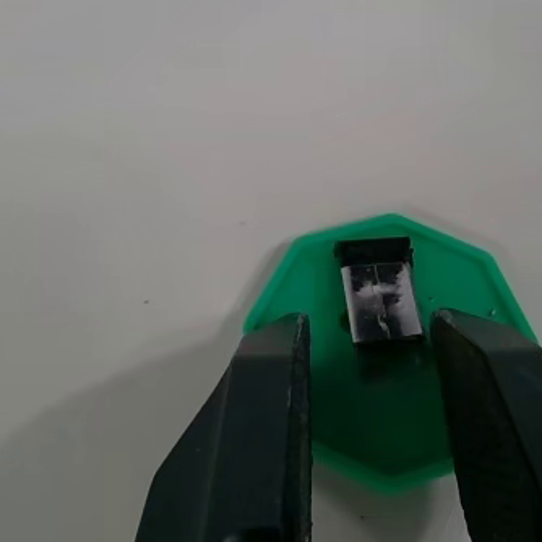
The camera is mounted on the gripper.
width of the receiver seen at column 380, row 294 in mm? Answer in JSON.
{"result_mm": 12}
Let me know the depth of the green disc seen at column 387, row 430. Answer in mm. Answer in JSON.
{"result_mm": 99}
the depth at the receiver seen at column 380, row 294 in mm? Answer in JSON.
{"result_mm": 107}
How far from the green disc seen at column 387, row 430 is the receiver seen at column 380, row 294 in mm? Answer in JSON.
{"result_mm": 22}
